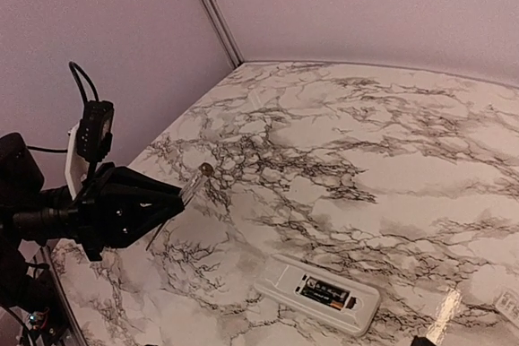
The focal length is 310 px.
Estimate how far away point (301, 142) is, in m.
0.477
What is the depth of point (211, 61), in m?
0.813
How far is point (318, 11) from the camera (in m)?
0.574
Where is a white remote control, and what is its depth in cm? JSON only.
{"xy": [339, 302], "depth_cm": 27.7}
